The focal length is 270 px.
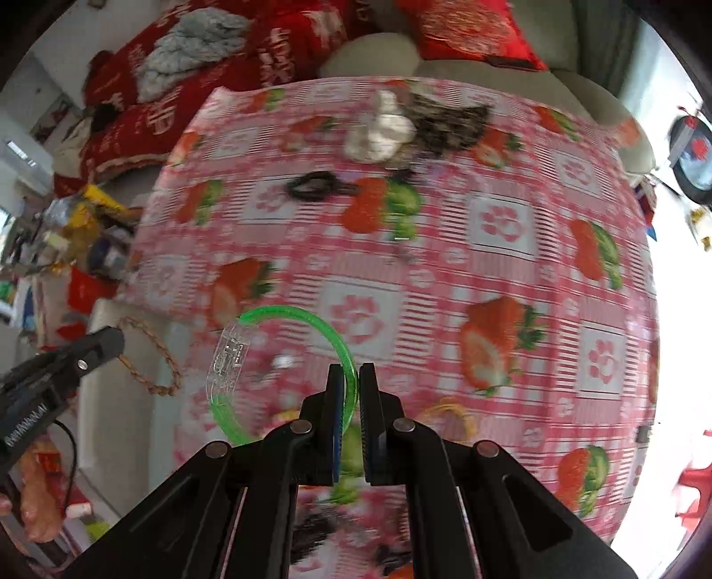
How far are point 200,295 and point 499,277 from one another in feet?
1.026

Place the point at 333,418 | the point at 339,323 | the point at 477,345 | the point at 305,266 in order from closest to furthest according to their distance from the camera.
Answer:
1. the point at 333,418
2. the point at 477,345
3. the point at 339,323
4. the point at 305,266

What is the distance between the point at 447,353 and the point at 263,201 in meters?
0.260

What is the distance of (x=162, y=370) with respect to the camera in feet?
0.730

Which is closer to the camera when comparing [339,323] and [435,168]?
[339,323]

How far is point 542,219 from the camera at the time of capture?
228mm

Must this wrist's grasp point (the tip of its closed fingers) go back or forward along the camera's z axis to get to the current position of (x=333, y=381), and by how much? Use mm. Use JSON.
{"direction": "back", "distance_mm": 23}

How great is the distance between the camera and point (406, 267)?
0.243m

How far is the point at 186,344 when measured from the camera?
25.7 cm

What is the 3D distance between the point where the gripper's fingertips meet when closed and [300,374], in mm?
114

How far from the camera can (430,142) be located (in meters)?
0.266

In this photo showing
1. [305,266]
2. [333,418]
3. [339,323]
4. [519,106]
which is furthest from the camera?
[519,106]

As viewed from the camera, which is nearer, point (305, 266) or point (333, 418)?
point (333, 418)

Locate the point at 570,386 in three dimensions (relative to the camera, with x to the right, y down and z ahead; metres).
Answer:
(0.200, 0.075, 0.179)

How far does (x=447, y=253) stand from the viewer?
24.0 centimetres

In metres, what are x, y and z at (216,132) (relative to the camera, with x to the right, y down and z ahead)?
(-0.242, -0.313, 0.387)

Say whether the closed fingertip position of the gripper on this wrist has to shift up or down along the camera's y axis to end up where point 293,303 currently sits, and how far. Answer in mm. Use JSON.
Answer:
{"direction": "up", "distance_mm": 37}

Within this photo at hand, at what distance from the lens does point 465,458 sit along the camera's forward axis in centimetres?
6.5

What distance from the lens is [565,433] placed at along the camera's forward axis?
6.57 inches

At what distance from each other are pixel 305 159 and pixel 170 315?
0.842ft

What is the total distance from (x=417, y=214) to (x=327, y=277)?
10.9 centimetres

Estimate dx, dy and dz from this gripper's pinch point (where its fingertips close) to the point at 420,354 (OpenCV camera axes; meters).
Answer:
(0.058, 0.005, 0.089)

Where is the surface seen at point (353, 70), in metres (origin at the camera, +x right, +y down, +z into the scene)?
(0.013, -0.587, 0.501)

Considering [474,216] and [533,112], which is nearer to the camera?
[474,216]

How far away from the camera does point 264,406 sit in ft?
0.750

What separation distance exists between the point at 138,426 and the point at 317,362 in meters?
0.258

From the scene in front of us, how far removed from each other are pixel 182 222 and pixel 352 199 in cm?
24.5
